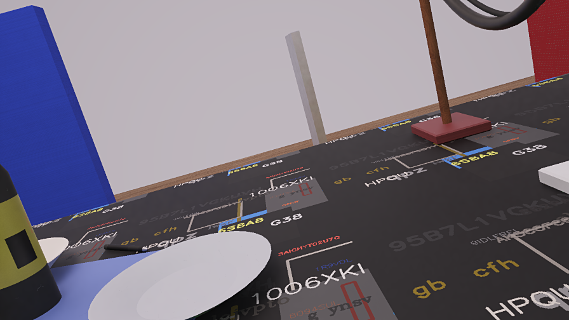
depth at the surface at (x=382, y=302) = 307 millimeters.
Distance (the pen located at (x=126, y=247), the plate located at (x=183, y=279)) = 162 millimeters.
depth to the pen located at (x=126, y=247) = 545 millimeters.
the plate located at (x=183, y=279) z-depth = 417 millimeters.
